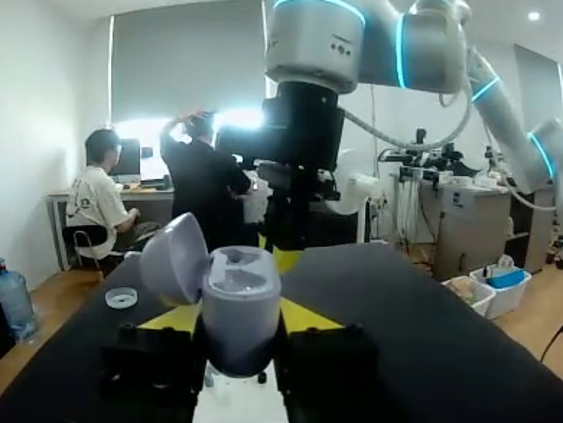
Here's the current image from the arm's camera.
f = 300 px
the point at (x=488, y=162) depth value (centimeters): 246.2
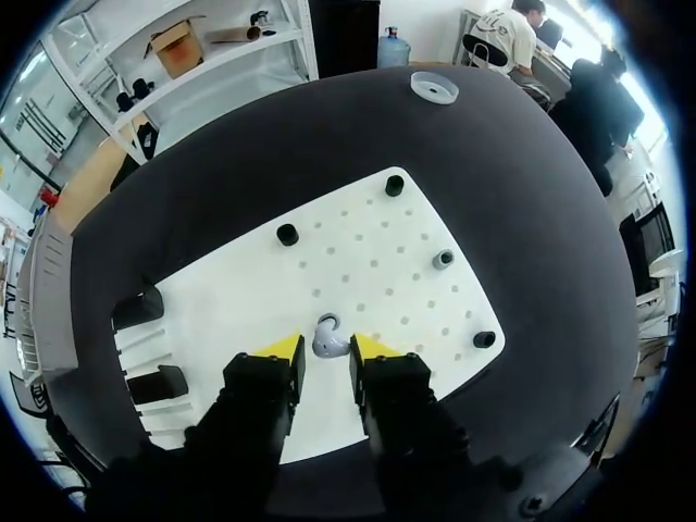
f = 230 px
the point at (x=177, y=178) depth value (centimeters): 18.7
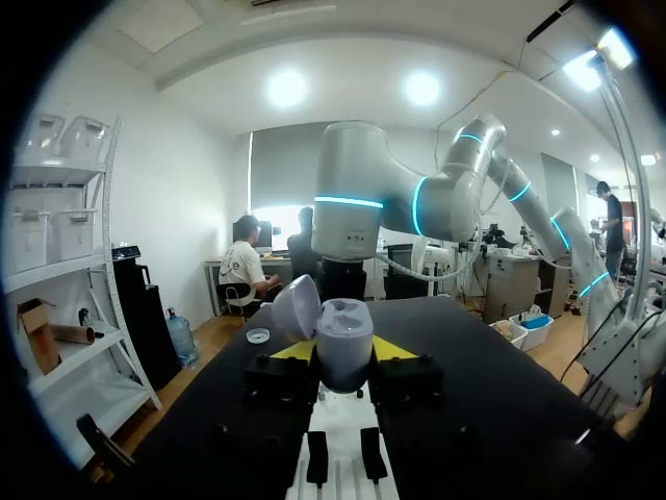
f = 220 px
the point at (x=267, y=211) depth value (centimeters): 282.4
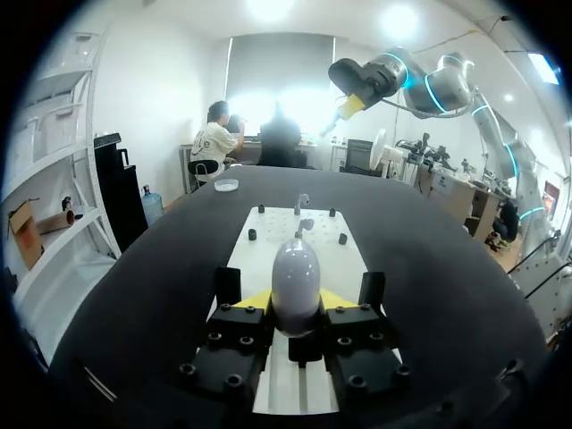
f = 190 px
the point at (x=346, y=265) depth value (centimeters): 20.5
